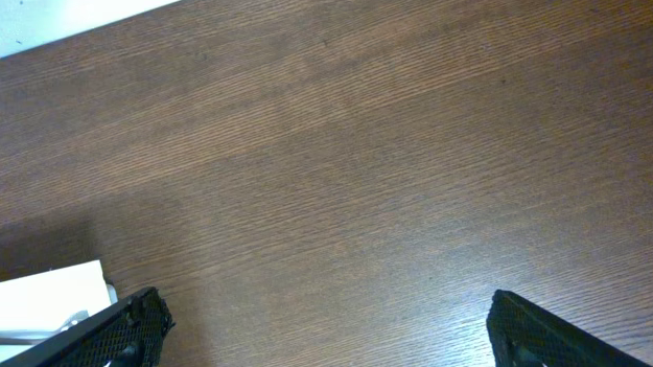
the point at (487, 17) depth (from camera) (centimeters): 30.1
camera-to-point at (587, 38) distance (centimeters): 29.7
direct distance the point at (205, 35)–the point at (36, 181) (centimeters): 21.2
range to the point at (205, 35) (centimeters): 31.2
